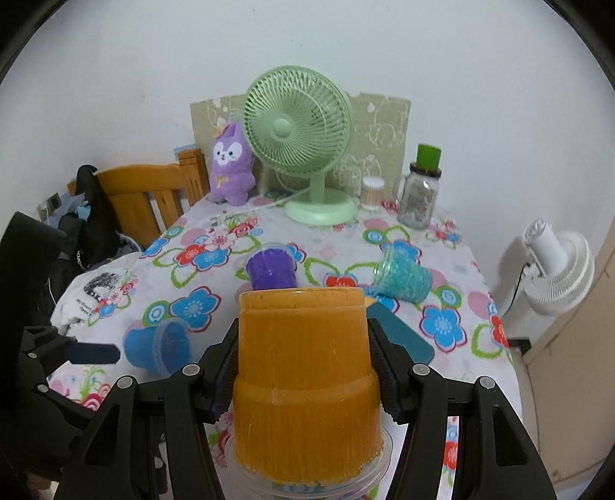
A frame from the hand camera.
Scanning the photo from top to bottom, which of the purple cup at 270,266 or the green fan would you reach first?
A. the purple cup
B. the green fan
B.
Imagine a barrier running down the right edge of the frame. Which would be nearer to it sideways, the teal-green glitter cup at 398,276 or the green fan?
A. the green fan
B. the teal-green glitter cup
B.
Of the teal-green glitter cup at 398,276 or the purple cup at 270,266, which one would someone be wrong to call the one on the left in this photo?
A. the purple cup
B. the teal-green glitter cup
B.
Using the usual image convention with the origin at the top-left corner, which has a greater row index: the purple cup at 270,266 or the green fan?
A. the purple cup
B. the green fan
A.
